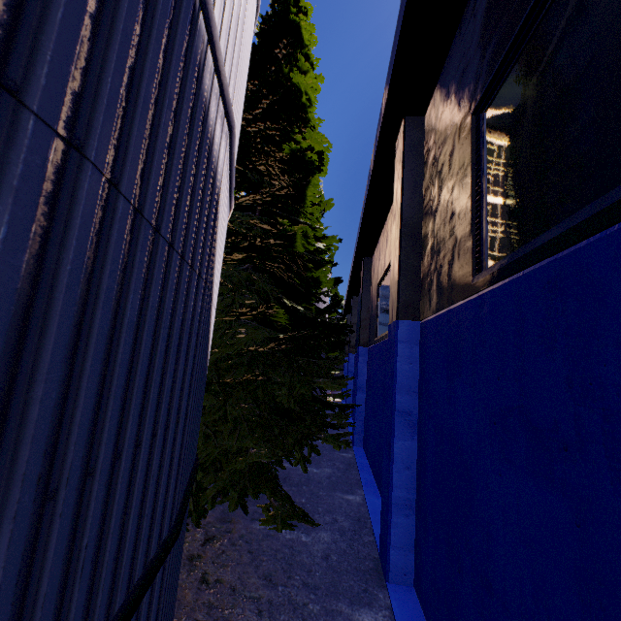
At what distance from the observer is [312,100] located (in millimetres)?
10109

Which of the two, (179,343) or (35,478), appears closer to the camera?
(35,478)

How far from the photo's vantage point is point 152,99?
1248 mm

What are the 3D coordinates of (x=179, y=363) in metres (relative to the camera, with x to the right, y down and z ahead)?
(-0.80, 0.32, 1.89)

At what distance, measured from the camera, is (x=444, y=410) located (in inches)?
191

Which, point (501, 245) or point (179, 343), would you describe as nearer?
point (179, 343)

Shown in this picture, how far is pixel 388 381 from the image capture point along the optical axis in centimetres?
708

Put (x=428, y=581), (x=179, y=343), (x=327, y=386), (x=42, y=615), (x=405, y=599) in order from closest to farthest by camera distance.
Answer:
(x=42, y=615), (x=179, y=343), (x=428, y=581), (x=405, y=599), (x=327, y=386)

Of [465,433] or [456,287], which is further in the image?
[456,287]

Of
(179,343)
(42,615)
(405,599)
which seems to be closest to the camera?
(42,615)

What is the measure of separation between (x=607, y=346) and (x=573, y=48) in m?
2.67

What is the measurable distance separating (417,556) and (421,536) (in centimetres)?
49

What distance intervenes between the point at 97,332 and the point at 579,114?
379 centimetres

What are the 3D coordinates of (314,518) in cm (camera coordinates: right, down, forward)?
(11, 547, 816)

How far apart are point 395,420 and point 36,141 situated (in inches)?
261

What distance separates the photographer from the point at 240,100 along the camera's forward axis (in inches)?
137

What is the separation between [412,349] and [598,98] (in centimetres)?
482

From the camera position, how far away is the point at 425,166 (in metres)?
7.11

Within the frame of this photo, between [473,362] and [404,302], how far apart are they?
2894 mm

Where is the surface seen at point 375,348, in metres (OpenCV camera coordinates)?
(2.83, 1.68, 13.60)

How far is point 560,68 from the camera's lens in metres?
2.90

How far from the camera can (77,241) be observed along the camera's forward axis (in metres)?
0.89

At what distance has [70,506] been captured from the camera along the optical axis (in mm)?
976
